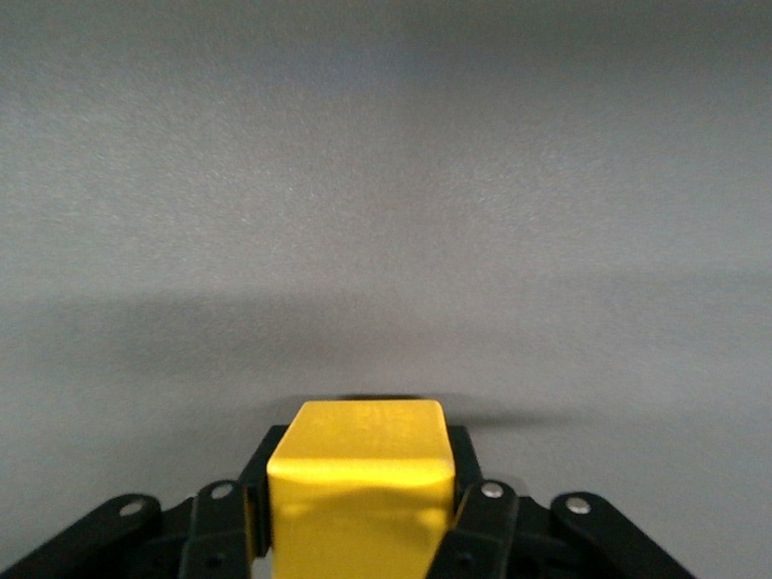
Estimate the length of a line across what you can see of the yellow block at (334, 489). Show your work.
Physical size: about 4.7 cm
Edges: (268, 489), (455, 489)
Size in pixels = 455 - 268 = 187 px
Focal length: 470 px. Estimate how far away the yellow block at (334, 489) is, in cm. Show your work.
Distance from the camera = focal length * physical size / size in pixels = 470 * 4.7 / 187 = 11.8 cm
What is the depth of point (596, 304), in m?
0.18
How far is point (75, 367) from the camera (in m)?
0.18
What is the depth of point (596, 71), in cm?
16.8
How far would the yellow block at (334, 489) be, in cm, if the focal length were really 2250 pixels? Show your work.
Distance from the camera = focal length * physical size / size in pixels = 2250 * 4.7 / 187 = 56.6 cm
